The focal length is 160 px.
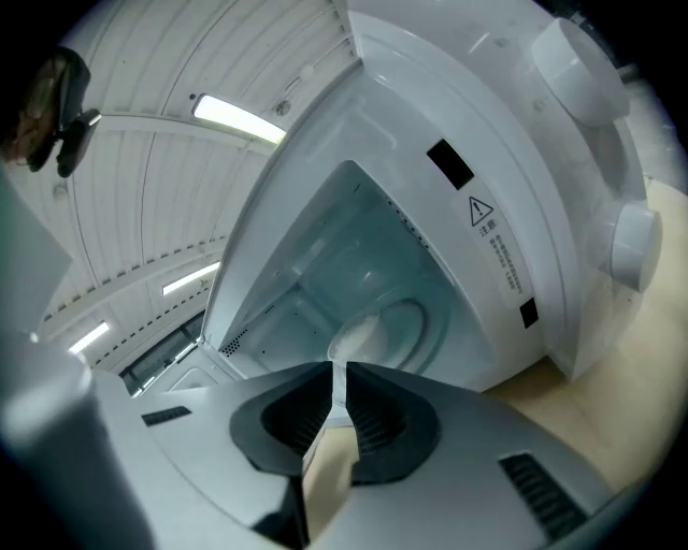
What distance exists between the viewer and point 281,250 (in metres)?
0.107

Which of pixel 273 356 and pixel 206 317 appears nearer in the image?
pixel 206 317

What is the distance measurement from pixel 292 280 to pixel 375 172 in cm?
33.5

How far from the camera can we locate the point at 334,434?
0.694 ft

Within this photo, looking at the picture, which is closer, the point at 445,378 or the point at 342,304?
the point at 445,378

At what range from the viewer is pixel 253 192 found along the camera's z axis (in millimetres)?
84

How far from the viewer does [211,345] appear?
0.198 m

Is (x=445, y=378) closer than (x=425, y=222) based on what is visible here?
No

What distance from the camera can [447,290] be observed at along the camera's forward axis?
0.694 ft

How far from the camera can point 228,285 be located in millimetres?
125

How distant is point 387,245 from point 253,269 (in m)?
0.278

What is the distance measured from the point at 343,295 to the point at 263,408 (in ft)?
1.226

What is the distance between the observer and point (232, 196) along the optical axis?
7.260 ft

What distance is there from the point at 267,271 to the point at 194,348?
0.661 ft

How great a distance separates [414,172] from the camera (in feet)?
0.208

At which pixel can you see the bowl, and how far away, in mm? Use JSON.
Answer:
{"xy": [359, 339], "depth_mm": 202}

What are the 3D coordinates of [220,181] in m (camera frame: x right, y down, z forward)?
(-1.698, -1.458, 1.781)

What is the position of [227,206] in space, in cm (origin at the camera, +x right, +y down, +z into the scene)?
(-192.7, -130.8, 230.3)
